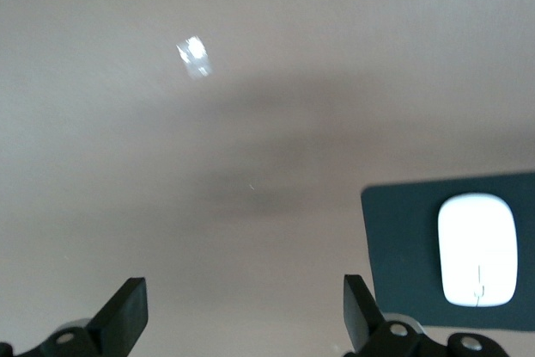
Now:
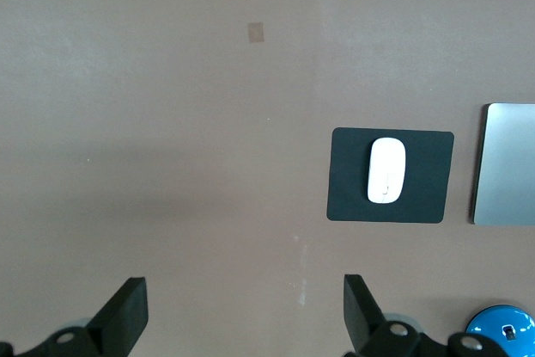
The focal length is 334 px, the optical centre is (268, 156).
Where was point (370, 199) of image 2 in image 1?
[448, 298]
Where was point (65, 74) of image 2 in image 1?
[11, 166]
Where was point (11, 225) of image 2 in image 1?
[29, 322]
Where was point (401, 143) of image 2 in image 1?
[502, 202]
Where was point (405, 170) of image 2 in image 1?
[521, 247]
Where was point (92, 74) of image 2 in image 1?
[34, 161]
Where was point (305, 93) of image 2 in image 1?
[299, 140]
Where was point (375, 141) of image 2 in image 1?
[446, 202]
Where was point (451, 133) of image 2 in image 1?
out of view
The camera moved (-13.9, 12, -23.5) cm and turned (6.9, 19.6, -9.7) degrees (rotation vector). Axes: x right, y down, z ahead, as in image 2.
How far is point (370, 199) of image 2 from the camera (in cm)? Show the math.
In image 1: (448, 298)
Lens distortion: small
With the camera's turn undone = (448, 298) rotated by (-6.9, -19.6, 9.7) degrees = (299, 349)
Parallax in y = 349 - 199 = 150 px
Pixels from centre = 349 - 156 = 193 px
Depth = (focal length × move down - pixels from centre × move ahead) / parallax = (334 × 12 - 193 × (-23.5)) / 150 = (4008 - (-4535.5)) / 150 = 8543.5 / 150 = 57.0 cm
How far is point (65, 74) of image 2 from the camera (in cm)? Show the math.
In image 1: (11, 166)
Lens distortion: small
With the camera's turn undone = (11, 166) rotated by (-6.9, -19.6, 9.7) degrees = (-252, 144)
Parallax in x = -252 - 65 = -317 px
Pixels from centre = -252 - 268 = -520 px
Depth = (focal length × move right - pixels from centre × move ahead) / parallax = (334 × (-13.9) - (-520) × (-23.5)) / (-317) = (-4642.6 - 12220) / (-317) = -16862.6 / (-317) = 53.2 cm
